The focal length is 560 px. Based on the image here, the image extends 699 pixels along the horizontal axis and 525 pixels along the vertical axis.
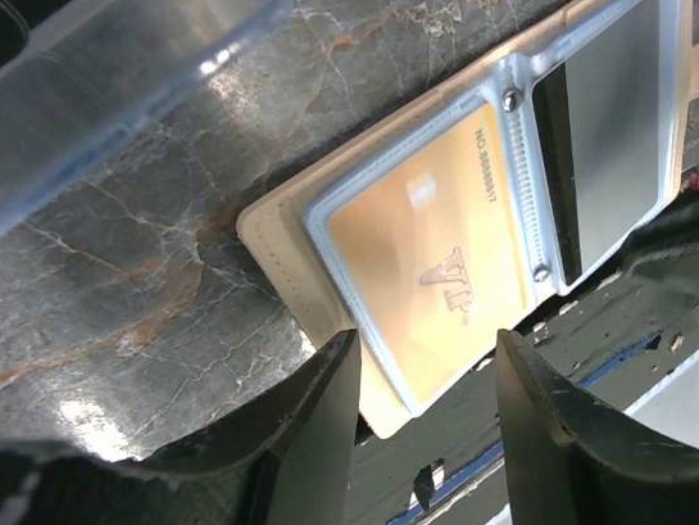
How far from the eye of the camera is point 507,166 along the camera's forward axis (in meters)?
0.154

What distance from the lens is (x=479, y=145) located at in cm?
14.6

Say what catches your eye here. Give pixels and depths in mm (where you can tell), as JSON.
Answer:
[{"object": "clear plastic box", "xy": [49, 108]}, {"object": "gold card", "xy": [432, 236], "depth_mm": 153}]

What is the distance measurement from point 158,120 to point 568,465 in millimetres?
95

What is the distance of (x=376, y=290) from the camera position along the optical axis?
0.152 m

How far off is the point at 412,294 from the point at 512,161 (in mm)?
48

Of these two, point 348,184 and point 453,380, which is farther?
point 453,380

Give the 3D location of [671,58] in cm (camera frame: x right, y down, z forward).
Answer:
(10.9, -7.0, 17.6)

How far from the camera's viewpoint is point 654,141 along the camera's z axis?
18.6 cm

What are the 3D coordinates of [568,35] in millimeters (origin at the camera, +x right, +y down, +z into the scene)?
(59, -62, 144)

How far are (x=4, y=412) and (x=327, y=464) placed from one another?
2.87 inches

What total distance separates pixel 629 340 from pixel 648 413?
0.100m

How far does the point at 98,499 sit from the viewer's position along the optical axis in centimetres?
4.0

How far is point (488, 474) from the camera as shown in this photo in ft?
0.797

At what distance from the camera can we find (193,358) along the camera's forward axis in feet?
0.468

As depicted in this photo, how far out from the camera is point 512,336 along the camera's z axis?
13.2 centimetres

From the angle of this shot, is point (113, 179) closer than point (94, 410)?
Yes

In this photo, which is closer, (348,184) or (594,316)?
(348,184)
